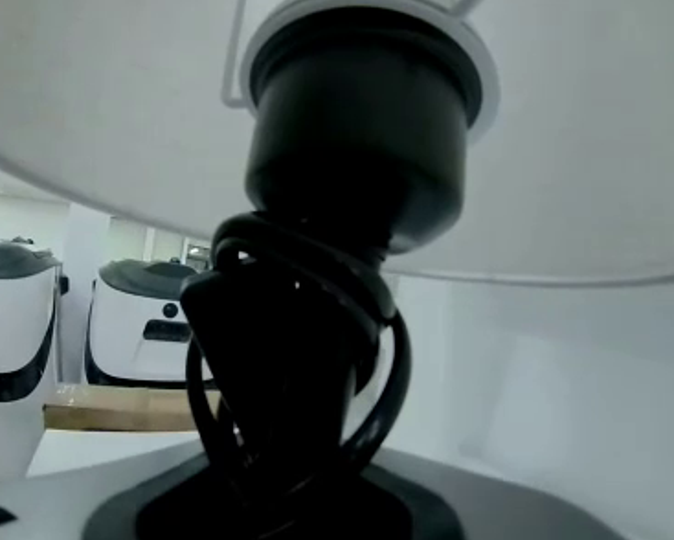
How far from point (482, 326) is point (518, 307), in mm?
It's about 62 millimeters.
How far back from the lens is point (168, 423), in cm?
Somewhere near 55.3 centimeters.
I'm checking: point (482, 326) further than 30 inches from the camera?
No
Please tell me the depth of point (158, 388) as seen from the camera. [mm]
Somewhere near 749 millimeters.
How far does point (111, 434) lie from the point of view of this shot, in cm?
31.9 centimeters from the camera.
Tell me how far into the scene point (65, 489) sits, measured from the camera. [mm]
Estimated at 169 millimeters.
